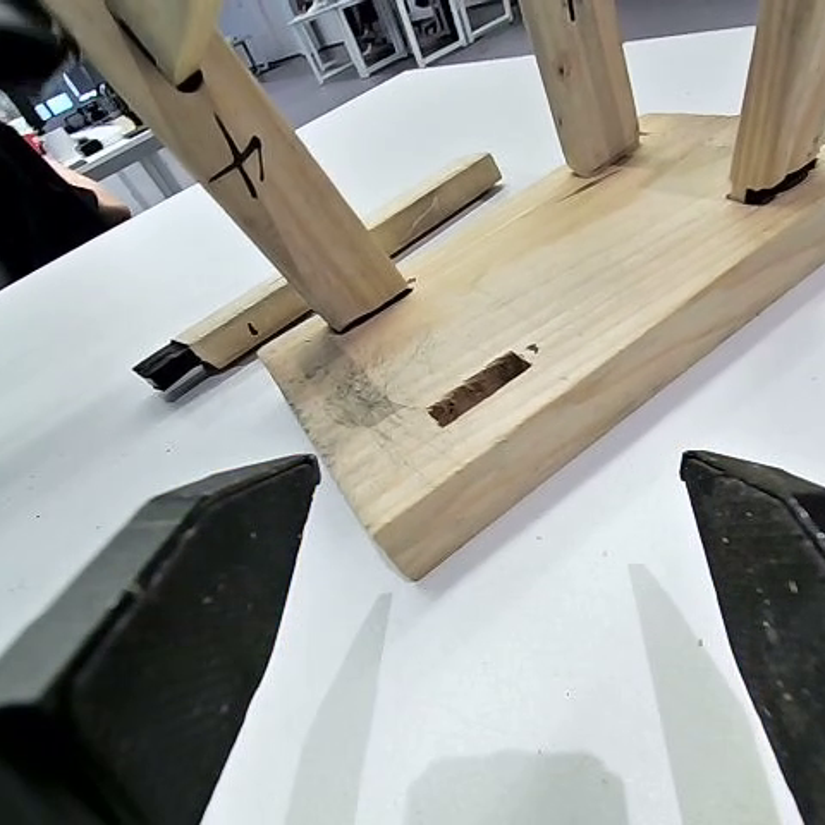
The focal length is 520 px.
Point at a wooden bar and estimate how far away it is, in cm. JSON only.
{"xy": [576, 33], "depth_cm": 22.2}
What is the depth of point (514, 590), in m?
0.146
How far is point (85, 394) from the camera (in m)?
0.332
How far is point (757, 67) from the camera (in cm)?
16.5
